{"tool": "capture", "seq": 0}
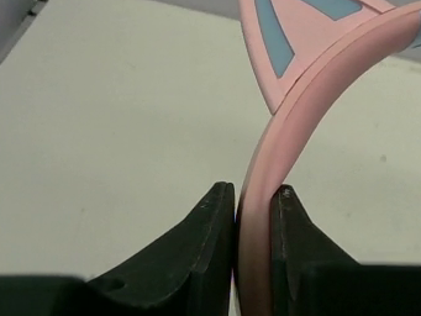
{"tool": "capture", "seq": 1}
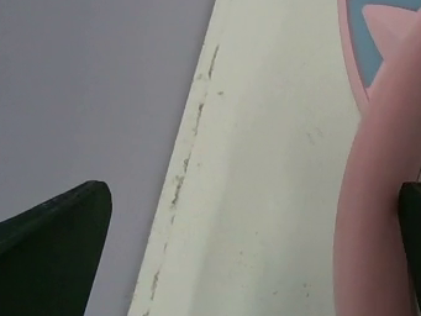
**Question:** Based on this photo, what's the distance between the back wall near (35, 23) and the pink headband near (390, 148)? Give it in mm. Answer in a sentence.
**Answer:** A string stretched from the back wall near (35, 23) to the pink headband near (390, 148) would measure 159 millimetres.

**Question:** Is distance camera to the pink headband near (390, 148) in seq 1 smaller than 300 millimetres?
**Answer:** Yes

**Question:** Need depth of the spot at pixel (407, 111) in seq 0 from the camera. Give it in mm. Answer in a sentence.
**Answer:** The spot at pixel (407, 111) in seq 0 sits 546 millimetres from the camera.

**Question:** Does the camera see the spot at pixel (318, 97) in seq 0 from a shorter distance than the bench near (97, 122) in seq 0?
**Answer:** Yes

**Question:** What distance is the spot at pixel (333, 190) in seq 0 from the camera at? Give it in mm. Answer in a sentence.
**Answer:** The estimated depth of the spot at pixel (333, 190) in seq 0 from the camera is 496 millimetres.

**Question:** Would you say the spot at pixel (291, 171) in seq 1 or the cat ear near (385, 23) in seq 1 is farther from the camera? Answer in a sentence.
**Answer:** Ranking the spot at pixel (291, 171) in seq 1 and the cat ear near (385, 23) in seq 1 by depth, the farther comes out as the spot at pixel (291, 171) in seq 1.

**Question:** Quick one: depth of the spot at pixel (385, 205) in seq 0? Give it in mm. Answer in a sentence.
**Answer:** The camera depth at the spot at pixel (385, 205) in seq 0 is 485 millimetres.

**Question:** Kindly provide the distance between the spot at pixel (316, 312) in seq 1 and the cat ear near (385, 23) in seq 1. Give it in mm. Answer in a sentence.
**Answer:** The real-world distance between the spot at pixel (316, 312) in seq 1 and the cat ear near (385, 23) in seq 1 is approximately 104 millimetres.

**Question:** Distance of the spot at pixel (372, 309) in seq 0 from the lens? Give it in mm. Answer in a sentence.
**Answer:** The depth of the spot at pixel (372, 309) in seq 0 is 32 millimetres.

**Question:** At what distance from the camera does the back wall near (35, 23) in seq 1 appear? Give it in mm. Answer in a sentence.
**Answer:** The camera depth at the back wall near (35, 23) in seq 1 is 215 millimetres.

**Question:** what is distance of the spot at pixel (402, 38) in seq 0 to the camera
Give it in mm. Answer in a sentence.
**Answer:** Measured from the camera, the spot at pixel (402, 38) in seq 0 is 145 millimetres away.

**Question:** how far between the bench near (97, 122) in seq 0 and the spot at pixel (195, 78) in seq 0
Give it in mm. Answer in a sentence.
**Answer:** The 3D distance between the bench near (97, 122) in seq 0 and the spot at pixel (195, 78) in seq 0 comes to 124 millimetres.

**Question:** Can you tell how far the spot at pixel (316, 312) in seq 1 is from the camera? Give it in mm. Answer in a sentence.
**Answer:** The spot at pixel (316, 312) in seq 1 appears at a camera distance of 174 millimetres.

